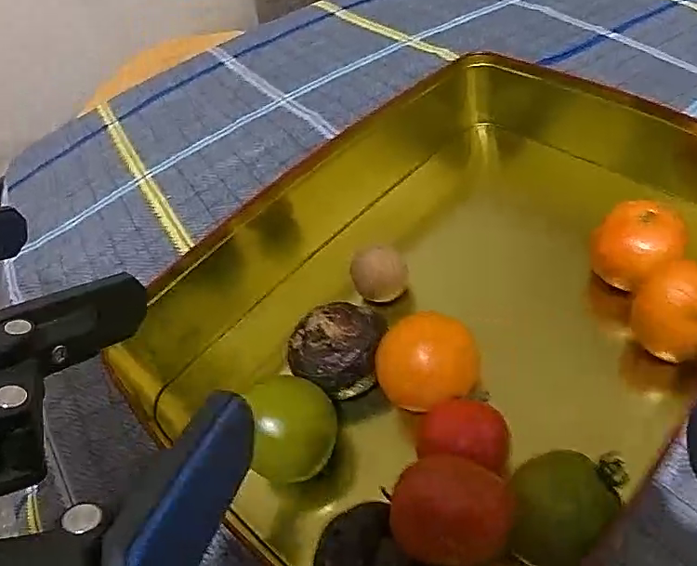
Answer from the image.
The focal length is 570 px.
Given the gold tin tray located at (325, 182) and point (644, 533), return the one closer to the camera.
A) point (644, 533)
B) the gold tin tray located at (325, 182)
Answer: A
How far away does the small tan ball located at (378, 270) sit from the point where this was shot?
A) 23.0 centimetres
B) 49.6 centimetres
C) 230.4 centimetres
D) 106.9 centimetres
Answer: A
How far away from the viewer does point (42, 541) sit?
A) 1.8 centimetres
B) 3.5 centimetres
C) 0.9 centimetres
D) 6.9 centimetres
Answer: D
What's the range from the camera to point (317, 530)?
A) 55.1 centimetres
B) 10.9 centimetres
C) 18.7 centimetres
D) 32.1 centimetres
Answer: C
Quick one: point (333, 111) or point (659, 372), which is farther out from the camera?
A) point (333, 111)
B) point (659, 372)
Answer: A
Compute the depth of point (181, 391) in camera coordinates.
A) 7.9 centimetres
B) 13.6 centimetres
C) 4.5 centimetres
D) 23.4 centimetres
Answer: D
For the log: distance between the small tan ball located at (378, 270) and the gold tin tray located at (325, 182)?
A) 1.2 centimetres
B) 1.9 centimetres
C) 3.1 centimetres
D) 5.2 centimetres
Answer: D
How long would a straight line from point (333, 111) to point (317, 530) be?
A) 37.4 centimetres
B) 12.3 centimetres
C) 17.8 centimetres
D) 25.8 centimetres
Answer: D
